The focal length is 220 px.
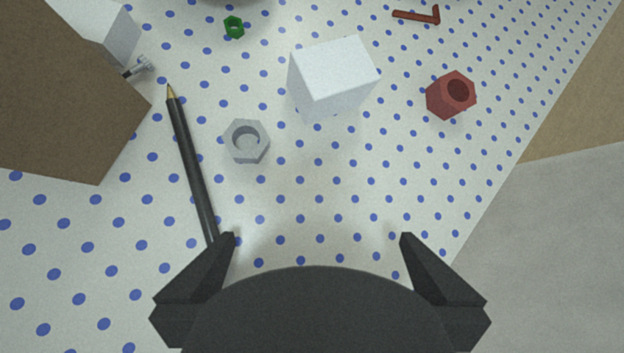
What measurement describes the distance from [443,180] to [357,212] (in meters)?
0.078

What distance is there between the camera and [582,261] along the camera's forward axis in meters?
0.341

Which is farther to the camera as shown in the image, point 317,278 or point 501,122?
point 501,122

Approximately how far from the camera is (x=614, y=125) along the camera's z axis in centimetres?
149.5

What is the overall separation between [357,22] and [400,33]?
4.0 cm

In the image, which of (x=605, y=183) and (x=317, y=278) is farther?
(x=605, y=183)

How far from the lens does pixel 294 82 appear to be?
0.470ft

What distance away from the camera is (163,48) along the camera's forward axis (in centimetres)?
15.0

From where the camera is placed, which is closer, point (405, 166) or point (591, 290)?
point (405, 166)

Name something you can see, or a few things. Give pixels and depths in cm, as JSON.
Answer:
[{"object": "nut", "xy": [234, 23], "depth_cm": 16.1}, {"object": "pen", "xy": [193, 173], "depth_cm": 13.1}, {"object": "bolt", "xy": [139, 67], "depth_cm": 13.8}, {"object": "block", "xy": [330, 77], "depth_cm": 13.1}, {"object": "hex key", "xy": [419, 16], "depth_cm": 19.5}]

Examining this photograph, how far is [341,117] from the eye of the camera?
0.166 meters

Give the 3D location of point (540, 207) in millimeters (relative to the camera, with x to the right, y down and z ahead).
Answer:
(489, 65, 467)

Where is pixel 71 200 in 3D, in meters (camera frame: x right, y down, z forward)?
(-0.136, 0.014, 0.124)

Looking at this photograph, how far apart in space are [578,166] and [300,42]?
66.2cm

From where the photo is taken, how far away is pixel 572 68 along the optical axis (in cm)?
23.0

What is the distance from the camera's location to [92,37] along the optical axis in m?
0.123

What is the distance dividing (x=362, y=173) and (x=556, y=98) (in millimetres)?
226

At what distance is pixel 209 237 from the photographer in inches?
4.94
